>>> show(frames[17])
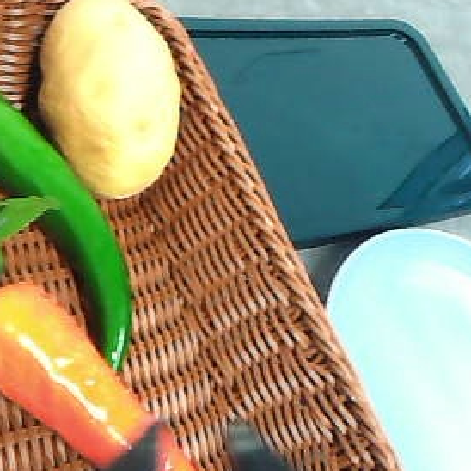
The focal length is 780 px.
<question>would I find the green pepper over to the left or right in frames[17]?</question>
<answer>left</answer>
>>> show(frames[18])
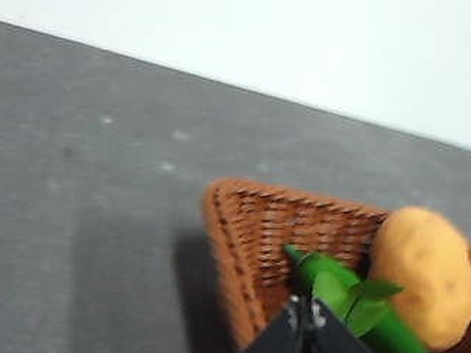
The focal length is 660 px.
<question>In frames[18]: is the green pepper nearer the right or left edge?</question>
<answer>right</answer>
